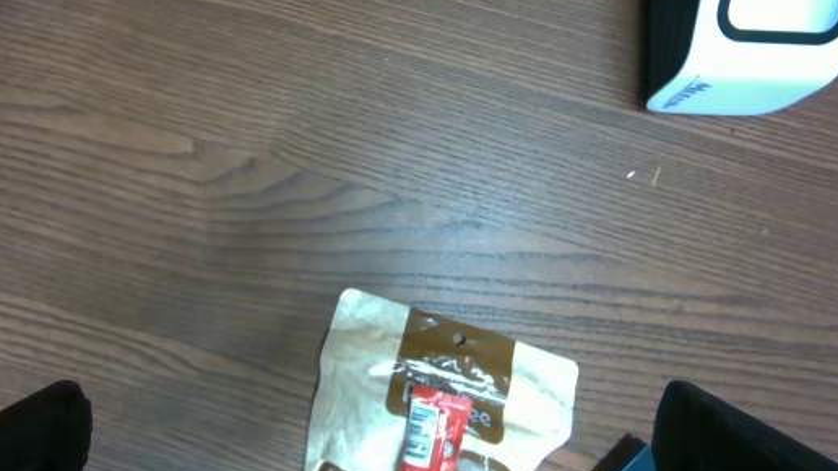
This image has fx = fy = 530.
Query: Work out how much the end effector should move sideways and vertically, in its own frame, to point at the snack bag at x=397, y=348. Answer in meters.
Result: You'd move 0.019 m right and 0.132 m down.
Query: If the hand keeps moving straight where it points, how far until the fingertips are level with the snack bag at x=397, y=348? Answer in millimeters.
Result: Still 181 mm.
